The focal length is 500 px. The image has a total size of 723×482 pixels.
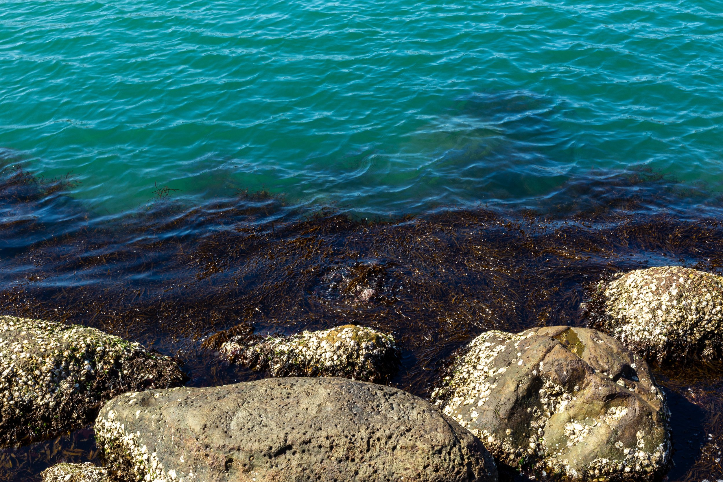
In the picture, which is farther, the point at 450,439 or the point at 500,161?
the point at 500,161

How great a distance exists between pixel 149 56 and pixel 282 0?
22.9ft

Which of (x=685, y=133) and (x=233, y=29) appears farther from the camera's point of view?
(x=233, y=29)

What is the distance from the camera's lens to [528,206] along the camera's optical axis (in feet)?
43.0

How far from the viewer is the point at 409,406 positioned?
240 inches

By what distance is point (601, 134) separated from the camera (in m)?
15.6

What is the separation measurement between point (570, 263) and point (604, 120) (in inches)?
300

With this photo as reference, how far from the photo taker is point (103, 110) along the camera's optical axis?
1670 cm

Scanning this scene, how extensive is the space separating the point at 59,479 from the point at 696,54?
884 inches

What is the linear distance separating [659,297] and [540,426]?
3.50 metres

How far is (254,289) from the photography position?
10.4m

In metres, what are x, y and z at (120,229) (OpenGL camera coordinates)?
(-6.12, 0.30, -12.70)

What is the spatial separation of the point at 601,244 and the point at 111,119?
15.1 m

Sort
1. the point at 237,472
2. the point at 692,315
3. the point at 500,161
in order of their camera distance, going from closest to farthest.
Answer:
the point at 237,472, the point at 692,315, the point at 500,161

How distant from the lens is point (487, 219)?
1251 cm

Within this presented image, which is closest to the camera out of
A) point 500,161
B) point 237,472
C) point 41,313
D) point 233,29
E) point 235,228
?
point 237,472

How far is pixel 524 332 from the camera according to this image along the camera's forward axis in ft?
26.5

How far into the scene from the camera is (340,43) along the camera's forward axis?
19.8 meters

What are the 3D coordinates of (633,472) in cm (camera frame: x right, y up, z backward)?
(354, -302, -651)

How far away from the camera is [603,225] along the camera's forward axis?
12.2 m

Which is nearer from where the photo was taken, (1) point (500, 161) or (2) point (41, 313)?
(2) point (41, 313)

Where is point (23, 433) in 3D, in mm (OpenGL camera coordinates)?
(-4914, -2803, -7273)

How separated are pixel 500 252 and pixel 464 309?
7.27 ft
